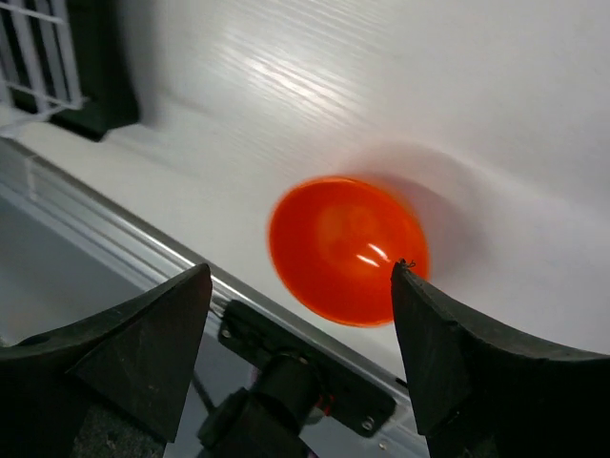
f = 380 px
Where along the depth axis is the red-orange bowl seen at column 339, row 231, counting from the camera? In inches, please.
10.9
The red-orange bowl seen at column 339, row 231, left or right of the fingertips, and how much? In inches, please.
1.0 to the right
